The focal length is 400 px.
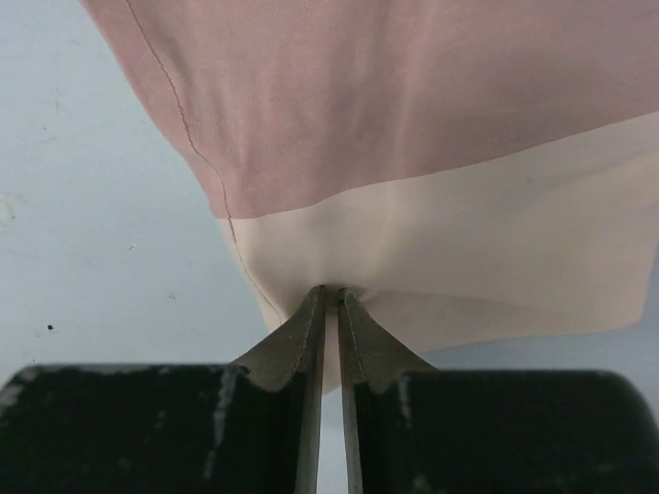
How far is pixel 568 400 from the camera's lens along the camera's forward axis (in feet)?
0.11

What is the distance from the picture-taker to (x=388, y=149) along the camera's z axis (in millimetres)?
128

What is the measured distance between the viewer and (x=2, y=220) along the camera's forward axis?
0.16 m

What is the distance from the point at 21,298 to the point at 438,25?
0.19m

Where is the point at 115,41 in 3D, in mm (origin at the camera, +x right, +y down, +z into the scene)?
(-68, -65, 124)

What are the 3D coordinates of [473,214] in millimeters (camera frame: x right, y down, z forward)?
(46, -12, 133)

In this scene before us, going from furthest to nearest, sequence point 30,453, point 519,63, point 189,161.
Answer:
point 189,161 → point 519,63 → point 30,453

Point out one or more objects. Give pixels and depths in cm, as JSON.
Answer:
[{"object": "pink underwear", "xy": [412, 103], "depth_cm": 12.2}]

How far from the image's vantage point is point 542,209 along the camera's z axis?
0.431 feet

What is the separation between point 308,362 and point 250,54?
0.09 m

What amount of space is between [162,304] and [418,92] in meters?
0.12

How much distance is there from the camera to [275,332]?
9.9 cm

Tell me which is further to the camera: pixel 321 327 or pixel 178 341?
pixel 178 341

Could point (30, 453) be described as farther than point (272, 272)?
No

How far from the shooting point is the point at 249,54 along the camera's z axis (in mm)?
120

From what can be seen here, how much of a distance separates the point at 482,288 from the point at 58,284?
168 mm

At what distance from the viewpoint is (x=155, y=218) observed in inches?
5.90

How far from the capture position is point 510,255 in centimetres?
13.9
